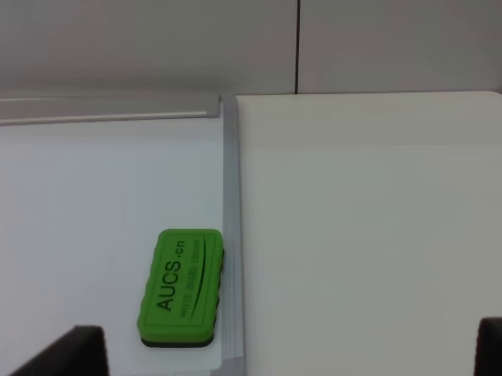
The range from the camera to the eraser at (182, 285) is 17 inches.
